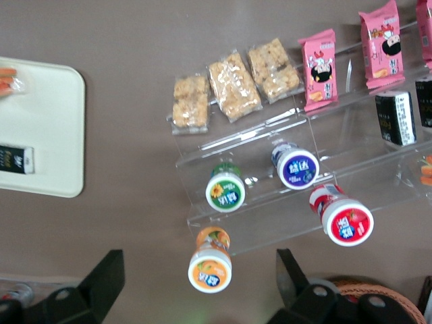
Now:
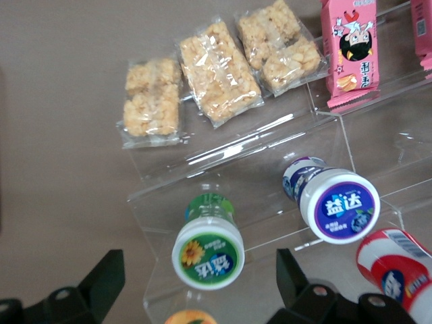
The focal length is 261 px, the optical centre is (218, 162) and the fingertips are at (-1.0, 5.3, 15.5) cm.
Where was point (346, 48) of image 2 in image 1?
[315, 74]
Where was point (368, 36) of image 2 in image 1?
[329, 67]
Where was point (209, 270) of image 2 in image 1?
[225, 201]
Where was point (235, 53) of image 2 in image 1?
[245, 75]
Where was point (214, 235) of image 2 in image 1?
[229, 181]
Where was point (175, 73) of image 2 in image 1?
[206, 86]
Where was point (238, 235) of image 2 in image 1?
[242, 183]
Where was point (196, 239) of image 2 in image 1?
[219, 183]
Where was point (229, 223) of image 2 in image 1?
[237, 177]
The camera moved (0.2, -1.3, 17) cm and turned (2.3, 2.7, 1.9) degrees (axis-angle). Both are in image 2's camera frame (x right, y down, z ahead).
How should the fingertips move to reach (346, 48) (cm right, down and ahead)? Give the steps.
Match in image 1: (315, 74)
Lens distortion: small
Corrected for the turn = (315, 74) rotated by (-2.3, -2.7, -1.9) degrees = (297, 84)
Disparity in x = 297 - 346 = -49 px
Pixels from centre = 297 - 218 = 79 px
Depth = (focal length · move right - pixels from centre · move ahead) / disparity = (261 · 0.2 - 79 · 17) / (-49) = (52.2 - 1343) / (-49) = -1290.8 / (-49) = 26.3 cm
Right of the camera ≈ 13.0 cm
Down from the camera ≈ -11.7 cm
From the fingertips = (right, down, depth) - fingertips = (13.0, -11.7, 26.3) - (-1.0, 5.3, 15.5) = (14.0, -17.0, 10.8) cm
Would the fingertips close on that exact spot? no
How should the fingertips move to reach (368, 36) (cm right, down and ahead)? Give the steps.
Match in image 1: (329, 67)
Lens distortion: small
Corrected for the turn = (329, 67) rotated by (-2.3, -2.7, -1.9) degrees = (310, 77)
Disparity in x = 310 - 368 = -58 px
Pixels from centre = 310 - 218 = 92 px
Depth = (focal length · move right - pixels from centre · move ahead) / disparity = (261 · 0.2 - 92 · 17) / (-58) = (52.2 - 1564) / (-58) = -1511.8 / (-58) = 26.1 cm
Right of the camera ≈ 15.2 cm
Down from the camera ≈ -12.7 cm
From the fingertips = (right, down, depth) - fingertips = (15.2, -12.7, 26.1) - (-1.0, 5.3, 15.5) = (16.2, -18.0, 10.6) cm
Would the fingertips close on that exact spot? no
